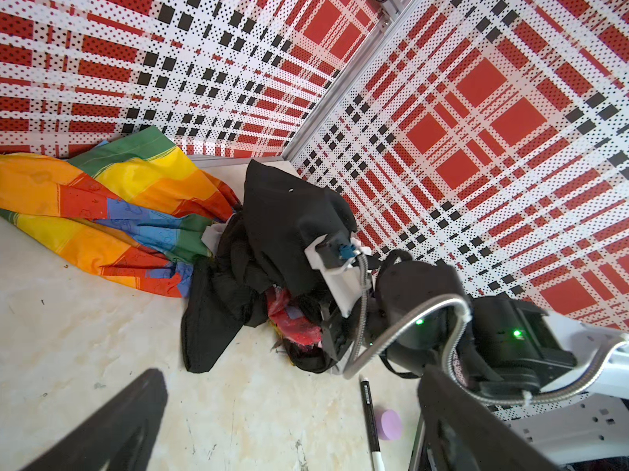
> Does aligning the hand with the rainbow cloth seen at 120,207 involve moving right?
No
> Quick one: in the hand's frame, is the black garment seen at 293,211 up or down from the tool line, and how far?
The TCP, moving up or down in the tool frame to center on the black garment seen at 293,211, needs to go 5.4 centimeters down.
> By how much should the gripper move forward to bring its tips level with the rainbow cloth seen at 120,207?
Around 31.1 centimeters to go.
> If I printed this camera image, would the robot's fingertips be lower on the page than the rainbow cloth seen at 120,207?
Yes.
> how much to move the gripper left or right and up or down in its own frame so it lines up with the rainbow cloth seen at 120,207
Move 25.2 centimeters to the left and 5.7 centimeters down.
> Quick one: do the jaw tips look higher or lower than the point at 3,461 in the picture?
The jaw tips are higher in the picture.
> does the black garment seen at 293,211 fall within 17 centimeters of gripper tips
No
